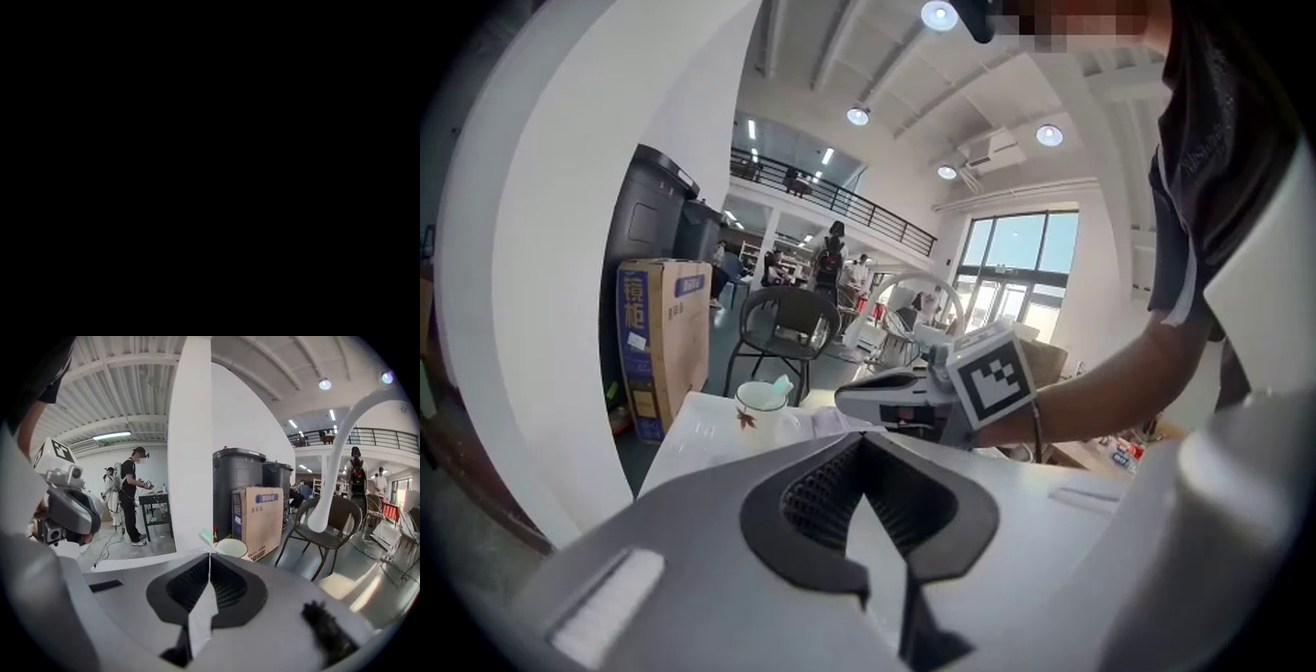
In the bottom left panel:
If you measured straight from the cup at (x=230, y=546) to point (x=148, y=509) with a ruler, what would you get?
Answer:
3.85 metres.
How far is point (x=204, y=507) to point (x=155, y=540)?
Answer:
1.63 metres.
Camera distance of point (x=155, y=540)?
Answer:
1.66 metres.
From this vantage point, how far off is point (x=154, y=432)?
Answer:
2.59 metres.
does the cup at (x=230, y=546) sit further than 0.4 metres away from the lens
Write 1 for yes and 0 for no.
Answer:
0
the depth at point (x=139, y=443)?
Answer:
2.82 metres.
